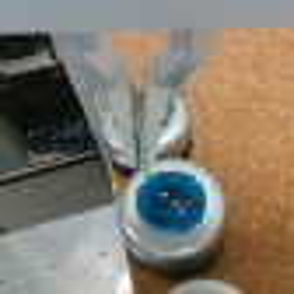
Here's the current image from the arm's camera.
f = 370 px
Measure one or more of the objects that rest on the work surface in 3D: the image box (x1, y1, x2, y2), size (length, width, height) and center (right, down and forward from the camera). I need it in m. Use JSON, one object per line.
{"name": "silver round container", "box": [119, 158, 228, 273], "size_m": [0.063, 0.062, 0.042], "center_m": [0.018, 0.047, 0.233]}

